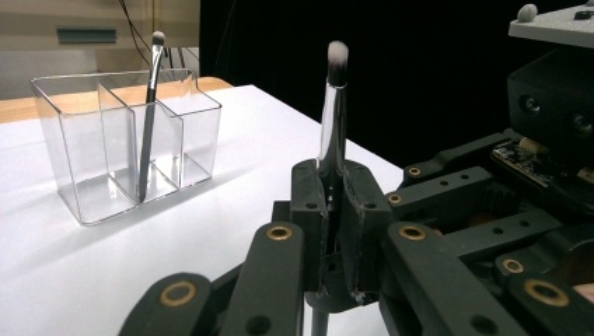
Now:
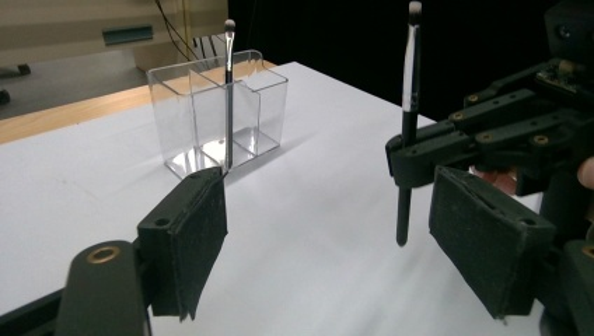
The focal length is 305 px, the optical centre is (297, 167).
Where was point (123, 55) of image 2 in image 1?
[85, 55]
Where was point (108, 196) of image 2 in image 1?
out of view
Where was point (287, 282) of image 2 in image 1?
out of view
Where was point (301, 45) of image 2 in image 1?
[271, 68]
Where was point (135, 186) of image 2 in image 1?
[6, 219]
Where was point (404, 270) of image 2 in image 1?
out of view
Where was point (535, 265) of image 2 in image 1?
on the gripper
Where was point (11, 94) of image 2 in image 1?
out of view
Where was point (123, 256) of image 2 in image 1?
on the gripper
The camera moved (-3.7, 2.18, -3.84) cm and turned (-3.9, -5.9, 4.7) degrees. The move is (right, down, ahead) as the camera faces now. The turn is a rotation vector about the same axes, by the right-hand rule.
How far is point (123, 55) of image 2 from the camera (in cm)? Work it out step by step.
In image 1: (85, 55)
Lens distortion: small
Without the rotation = (85, 55) rotated by (3.9, 5.9, -4.7) degrees = (115, 55)
Disparity in x = 115 − 123 = -8 px, too small to triangulate
Estimated depth ≈ 205.0 cm
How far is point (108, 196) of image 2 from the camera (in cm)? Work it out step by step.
In image 1: out of view, so can't triangulate
Estimated depth ≈ 28.0 cm
